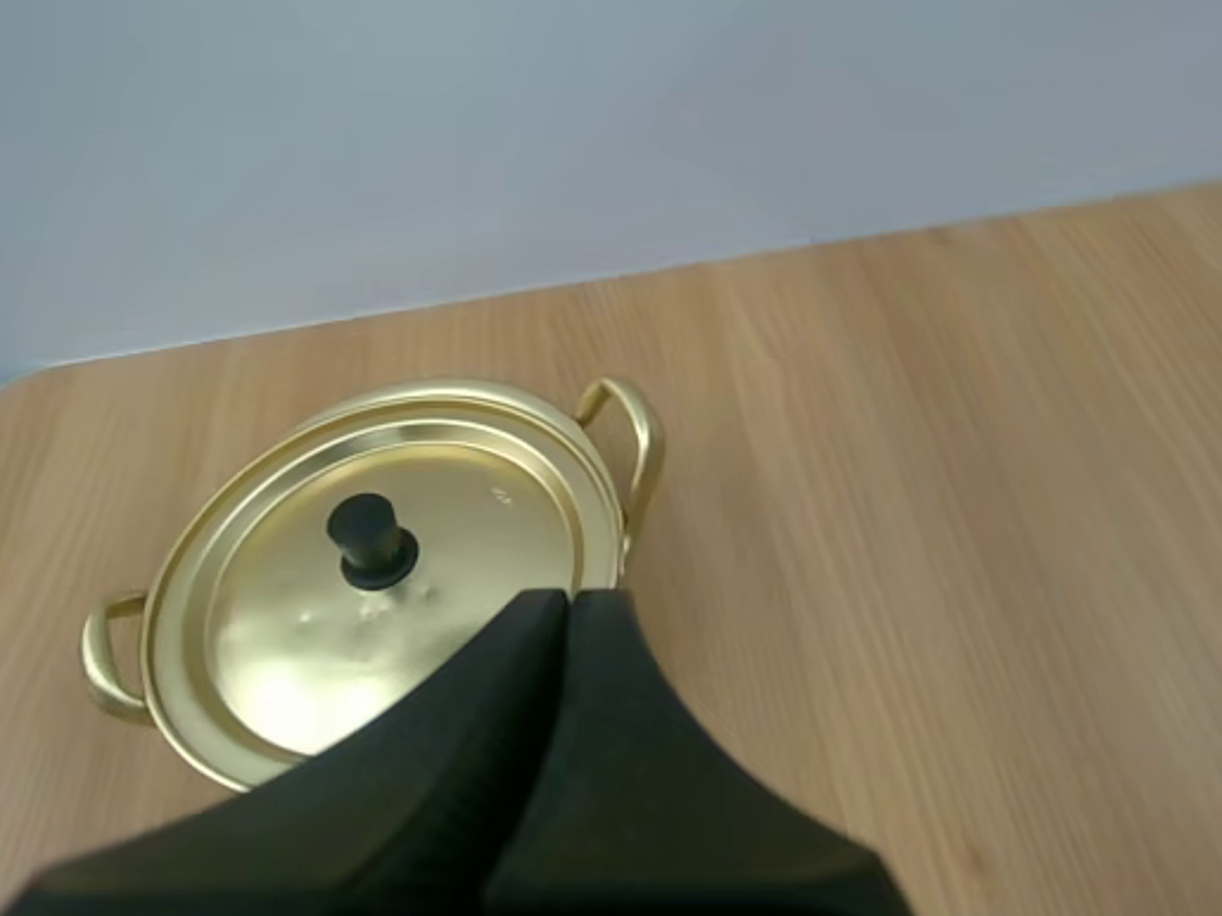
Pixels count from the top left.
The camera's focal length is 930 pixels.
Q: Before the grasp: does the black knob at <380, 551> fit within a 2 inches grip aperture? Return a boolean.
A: true
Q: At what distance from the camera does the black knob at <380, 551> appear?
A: 31.9 centimeters
